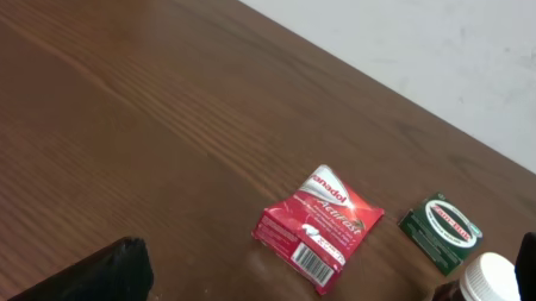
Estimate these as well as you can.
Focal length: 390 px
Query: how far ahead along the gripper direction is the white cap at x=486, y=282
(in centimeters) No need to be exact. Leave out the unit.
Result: 7
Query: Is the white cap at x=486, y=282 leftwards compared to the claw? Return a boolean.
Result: False
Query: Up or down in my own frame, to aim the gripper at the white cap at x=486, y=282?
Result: down
